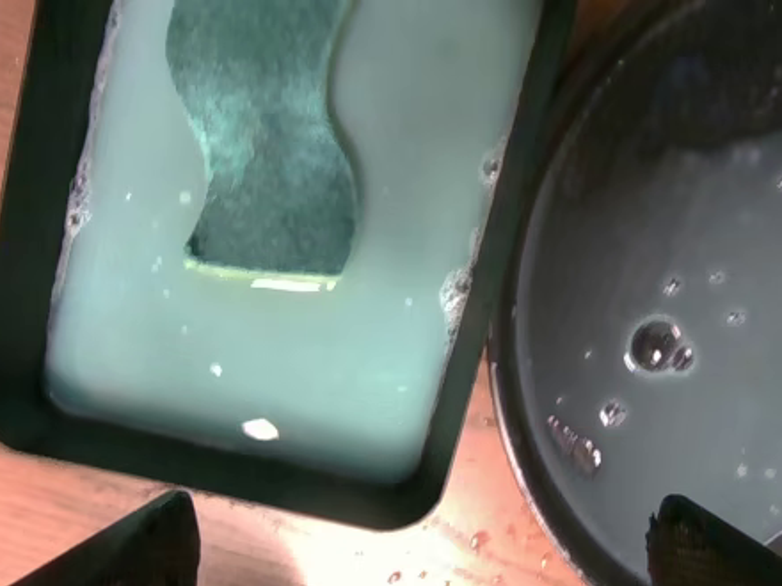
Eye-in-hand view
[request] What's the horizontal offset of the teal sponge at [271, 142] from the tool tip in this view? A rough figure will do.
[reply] 0.06 meters to the left
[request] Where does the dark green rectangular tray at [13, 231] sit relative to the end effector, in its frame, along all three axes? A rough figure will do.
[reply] 0.16 meters to the left, 0.01 meters up and 0.14 meters forward
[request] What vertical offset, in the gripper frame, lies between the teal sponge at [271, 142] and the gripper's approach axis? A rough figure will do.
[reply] 0.04 meters up
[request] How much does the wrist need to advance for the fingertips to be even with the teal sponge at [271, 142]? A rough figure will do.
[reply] 0.16 meters
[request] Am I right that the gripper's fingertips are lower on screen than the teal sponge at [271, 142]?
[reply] yes
